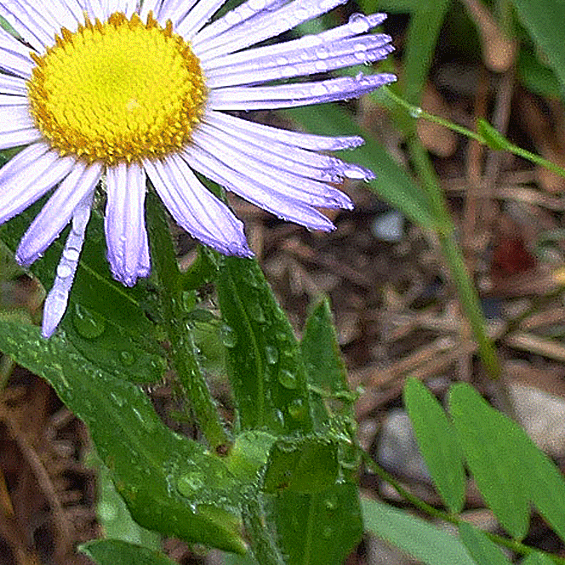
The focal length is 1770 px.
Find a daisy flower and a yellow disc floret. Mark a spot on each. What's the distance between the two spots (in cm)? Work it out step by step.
Daisy flower: pixel (118, 73), depth: about 14.2 cm
Yellow disc floret: pixel (118, 92), depth: about 14.0 cm
Offset across the image: about 0.2 cm
Depth offset = 14.2 - 14.0 = 0.2 cm
Distance = sqrt(offset across the image^2 + depth offset^2) = sqrt(0.2^2 + 0.2^2) = 0.3 cm
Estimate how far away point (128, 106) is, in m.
0.138
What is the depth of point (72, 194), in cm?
13.6
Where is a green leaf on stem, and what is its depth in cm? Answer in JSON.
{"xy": [138, 443], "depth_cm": 14.8}
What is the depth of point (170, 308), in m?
0.139
